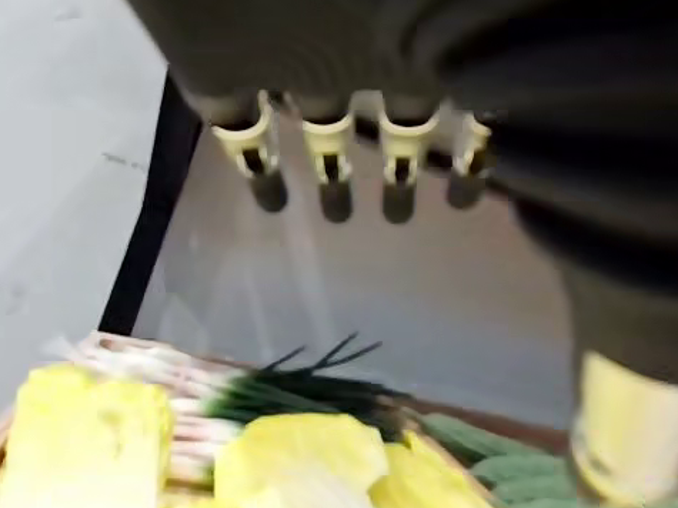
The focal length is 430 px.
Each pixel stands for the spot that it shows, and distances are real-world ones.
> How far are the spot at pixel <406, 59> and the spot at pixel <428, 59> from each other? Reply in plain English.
A straight line from the spot at pixel <406, 59> to the spot at pixel <428, 59> would be 0.5cm long.
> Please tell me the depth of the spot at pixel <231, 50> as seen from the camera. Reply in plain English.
The camera is separated from the spot at pixel <231, 50> by 9.9cm.
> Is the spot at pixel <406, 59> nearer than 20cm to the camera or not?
Yes.
